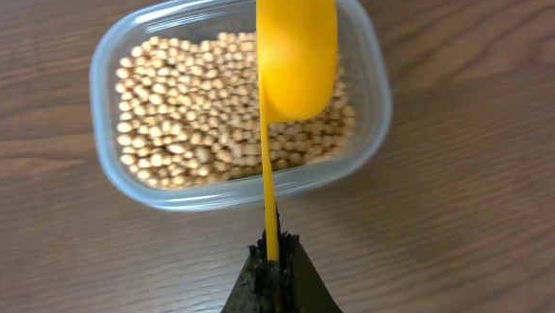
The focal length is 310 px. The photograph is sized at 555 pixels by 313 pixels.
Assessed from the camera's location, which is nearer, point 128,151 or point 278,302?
point 278,302

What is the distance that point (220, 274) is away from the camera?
22.1cm

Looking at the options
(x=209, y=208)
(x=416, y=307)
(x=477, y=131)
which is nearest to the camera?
(x=209, y=208)

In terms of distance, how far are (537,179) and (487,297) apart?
94 mm

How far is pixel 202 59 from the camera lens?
195mm

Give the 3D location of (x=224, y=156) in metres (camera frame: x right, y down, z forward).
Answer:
(-0.031, 0.000, 0.180)

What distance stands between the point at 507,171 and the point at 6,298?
381mm

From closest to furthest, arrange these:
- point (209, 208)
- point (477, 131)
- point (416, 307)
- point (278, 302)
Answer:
1. point (278, 302)
2. point (209, 208)
3. point (416, 307)
4. point (477, 131)

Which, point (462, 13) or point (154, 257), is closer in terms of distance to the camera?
point (154, 257)

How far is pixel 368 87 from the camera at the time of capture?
173mm

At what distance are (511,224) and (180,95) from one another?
0.815 ft

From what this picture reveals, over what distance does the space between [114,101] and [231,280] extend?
14.2cm

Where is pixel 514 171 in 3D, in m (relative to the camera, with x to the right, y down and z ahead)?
(0.176, 0.011, 0.234)

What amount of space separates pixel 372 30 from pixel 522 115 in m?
0.156

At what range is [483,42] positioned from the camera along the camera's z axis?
25.3cm

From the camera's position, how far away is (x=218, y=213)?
0.748 feet

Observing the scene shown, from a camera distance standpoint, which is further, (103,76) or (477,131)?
(477,131)

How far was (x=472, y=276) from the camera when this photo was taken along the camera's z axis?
0.724 feet

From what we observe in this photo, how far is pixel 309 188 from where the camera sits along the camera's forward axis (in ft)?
0.541

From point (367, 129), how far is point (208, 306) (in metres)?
0.162

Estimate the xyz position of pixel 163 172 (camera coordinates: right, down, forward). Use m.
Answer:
(-0.063, 0.009, 0.171)

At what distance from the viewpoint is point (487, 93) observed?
0.804 ft

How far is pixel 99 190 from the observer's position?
231 millimetres
